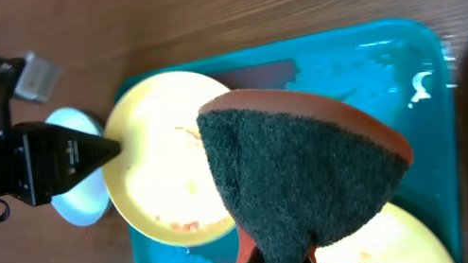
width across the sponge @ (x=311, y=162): 4.6 cm
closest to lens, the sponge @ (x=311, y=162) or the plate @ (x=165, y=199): the sponge
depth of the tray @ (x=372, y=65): 28.5 cm
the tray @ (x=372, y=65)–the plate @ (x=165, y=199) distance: 26.8 cm
